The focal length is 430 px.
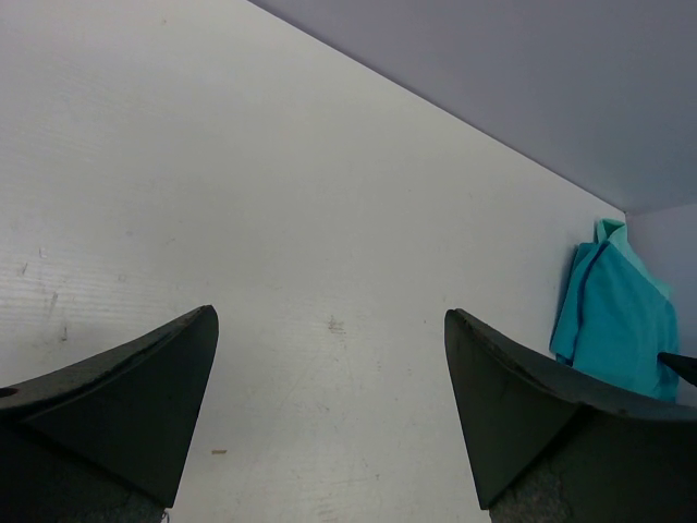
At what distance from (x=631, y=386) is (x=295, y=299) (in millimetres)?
491

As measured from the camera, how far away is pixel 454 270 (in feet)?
1.513

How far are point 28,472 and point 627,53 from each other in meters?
0.489

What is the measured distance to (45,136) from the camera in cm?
25.4

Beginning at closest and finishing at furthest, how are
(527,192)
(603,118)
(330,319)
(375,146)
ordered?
1. (330,319)
2. (375,146)
3. (603,118)
4. (527,192)

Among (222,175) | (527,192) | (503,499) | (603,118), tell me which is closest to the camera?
(503,499)

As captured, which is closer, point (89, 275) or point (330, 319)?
point (89, 275)

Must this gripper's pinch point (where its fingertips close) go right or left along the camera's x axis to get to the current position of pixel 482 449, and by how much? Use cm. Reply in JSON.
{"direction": "right", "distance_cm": 4.0}

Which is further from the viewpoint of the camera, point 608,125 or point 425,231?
point 608,125

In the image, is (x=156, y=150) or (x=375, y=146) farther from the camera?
(x=375, y=146)

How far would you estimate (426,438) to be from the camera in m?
0.405

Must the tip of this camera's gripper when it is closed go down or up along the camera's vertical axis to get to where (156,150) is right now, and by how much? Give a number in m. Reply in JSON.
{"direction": "up", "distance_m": 0.096}

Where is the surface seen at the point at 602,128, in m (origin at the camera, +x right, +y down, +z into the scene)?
(0.305, -0.165, 0.504)

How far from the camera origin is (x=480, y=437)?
0.111 meters

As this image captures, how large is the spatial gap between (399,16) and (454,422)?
14.97 inches

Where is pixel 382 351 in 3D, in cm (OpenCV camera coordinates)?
(3.3, 7.7, 38.7)

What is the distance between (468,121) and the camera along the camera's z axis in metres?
0.511

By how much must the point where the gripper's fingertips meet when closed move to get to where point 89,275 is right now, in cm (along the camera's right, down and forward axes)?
(-15.1, -1.2, 10.9)

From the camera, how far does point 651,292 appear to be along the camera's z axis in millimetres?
635

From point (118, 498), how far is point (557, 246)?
24.57 inches

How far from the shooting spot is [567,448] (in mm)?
67

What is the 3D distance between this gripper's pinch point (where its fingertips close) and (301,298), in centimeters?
19.8

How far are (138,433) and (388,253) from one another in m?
0.329

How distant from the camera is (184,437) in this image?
12.0cm

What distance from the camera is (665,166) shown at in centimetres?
58.9

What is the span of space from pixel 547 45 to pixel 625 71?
0.092 meters

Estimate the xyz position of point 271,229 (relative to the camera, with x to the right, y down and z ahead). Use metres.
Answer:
(-0.059, -0.029, 0.337)
